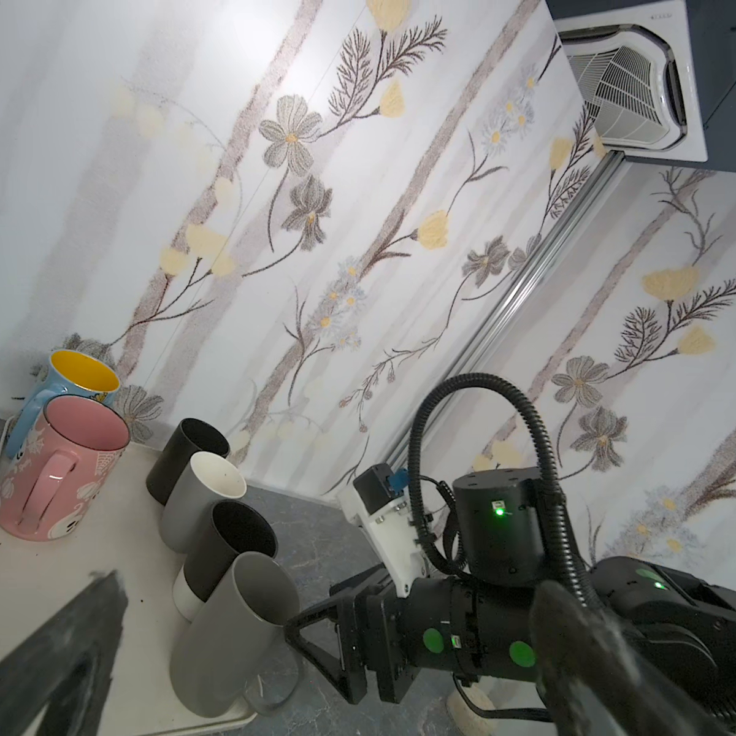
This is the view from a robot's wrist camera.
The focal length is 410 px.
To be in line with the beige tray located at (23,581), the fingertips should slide 10.8 inches left.
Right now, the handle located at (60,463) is 15.0 inches from the gripper tips.
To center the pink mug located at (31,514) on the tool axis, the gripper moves 11.0 inches left and 8.3 inches down.
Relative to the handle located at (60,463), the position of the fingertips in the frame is lower.
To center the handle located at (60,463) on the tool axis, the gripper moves 9.6 inches left and 6.3 inches down.
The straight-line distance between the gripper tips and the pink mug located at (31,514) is 16.5 inches.
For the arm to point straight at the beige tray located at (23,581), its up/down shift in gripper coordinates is 9.7 inches down.
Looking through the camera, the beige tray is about 14.8 inches away.
